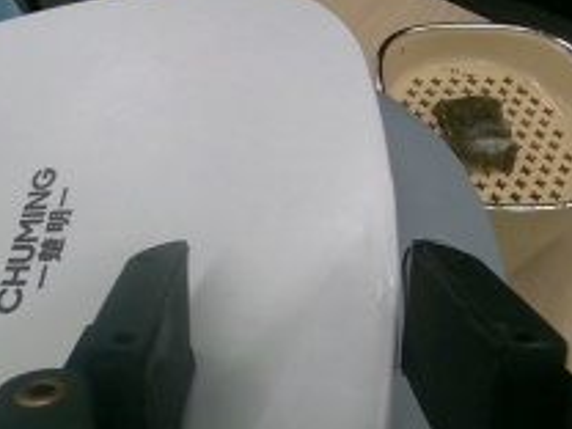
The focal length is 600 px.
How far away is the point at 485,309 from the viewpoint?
0.078 m

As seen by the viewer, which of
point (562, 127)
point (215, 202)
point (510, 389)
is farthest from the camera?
point (562, 127)

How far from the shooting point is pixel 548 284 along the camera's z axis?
0.454 m

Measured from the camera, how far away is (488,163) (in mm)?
369

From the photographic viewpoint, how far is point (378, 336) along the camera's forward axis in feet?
0.309

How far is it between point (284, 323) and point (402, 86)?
0.326 meters

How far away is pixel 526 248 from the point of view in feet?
1.253

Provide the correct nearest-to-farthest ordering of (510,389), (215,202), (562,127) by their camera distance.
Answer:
1. (510,389)
2. (215,202)
3. (562,127)

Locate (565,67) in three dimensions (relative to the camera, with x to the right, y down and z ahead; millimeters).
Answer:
(175, -92, 395)

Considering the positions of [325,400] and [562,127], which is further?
[562,127]

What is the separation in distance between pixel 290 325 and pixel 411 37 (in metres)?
0.331

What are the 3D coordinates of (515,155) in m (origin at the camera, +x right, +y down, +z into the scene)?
(0.139, -0.035, 0.378)

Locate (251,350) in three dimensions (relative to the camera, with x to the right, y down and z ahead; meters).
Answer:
(-0.006, 0.022, 0.093)

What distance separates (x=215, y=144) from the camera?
0.123 metres

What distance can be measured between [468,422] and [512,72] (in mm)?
378

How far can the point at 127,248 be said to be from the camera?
0.105 metres

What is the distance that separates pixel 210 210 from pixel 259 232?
11mm

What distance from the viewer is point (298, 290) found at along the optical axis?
9.8 cm

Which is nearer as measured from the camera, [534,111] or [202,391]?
[202,391]

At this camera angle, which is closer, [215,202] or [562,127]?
[215,202]

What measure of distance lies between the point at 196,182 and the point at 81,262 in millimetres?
27

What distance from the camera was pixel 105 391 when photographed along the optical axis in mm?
68

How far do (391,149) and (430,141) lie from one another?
1.5 centimetres
